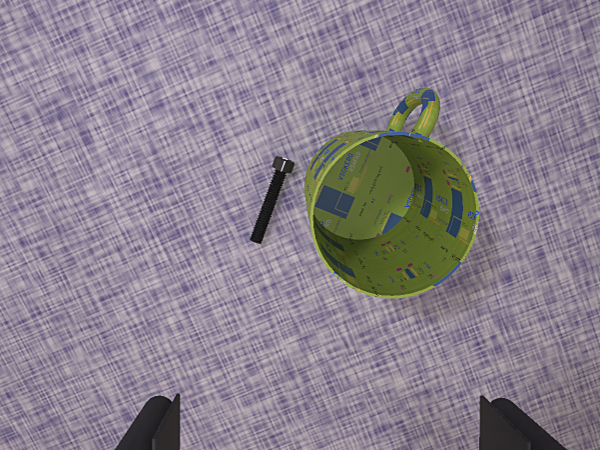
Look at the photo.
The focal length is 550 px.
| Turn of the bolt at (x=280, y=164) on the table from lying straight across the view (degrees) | 70 degrees |
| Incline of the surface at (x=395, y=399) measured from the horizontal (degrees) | 0 degrees |
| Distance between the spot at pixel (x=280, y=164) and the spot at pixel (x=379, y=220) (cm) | 8.8 cm |
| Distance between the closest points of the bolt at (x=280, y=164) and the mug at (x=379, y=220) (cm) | 1.0 cm |
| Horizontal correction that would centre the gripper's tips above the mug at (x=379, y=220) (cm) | 5.5 cm |
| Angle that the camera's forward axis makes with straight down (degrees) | 12 degrees |
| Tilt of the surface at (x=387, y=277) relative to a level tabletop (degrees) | 89 degrees |
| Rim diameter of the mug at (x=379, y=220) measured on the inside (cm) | 8.8 cm |
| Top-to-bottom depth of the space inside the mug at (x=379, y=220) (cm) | 12.0 cm |
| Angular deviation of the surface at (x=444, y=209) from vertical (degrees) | 2 degrees |
